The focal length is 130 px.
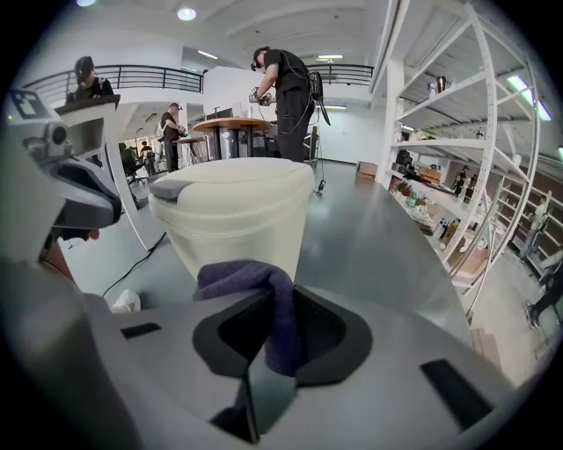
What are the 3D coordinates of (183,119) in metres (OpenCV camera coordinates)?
(-3.517, -3.561, 3.321)

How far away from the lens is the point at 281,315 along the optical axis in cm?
9.9

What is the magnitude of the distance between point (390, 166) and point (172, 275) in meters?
2.898

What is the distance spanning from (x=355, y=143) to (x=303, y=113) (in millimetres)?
4913

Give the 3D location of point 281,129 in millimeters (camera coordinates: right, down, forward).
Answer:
(-10, -818, 1052)

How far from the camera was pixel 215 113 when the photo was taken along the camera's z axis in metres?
3.123

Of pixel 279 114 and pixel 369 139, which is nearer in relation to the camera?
pixel 279 114

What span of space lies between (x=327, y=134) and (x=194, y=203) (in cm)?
608.0

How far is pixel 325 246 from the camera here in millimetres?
653

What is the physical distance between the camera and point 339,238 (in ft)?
2.330

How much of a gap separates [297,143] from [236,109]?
3392 millimetres

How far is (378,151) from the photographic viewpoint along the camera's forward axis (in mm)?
4183

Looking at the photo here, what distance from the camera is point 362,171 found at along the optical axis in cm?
228.9

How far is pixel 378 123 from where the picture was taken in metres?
3.690

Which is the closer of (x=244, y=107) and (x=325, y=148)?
(x=244, y=107)

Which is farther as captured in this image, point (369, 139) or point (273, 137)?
point (369, 139)

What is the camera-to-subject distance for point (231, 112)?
301.2cm
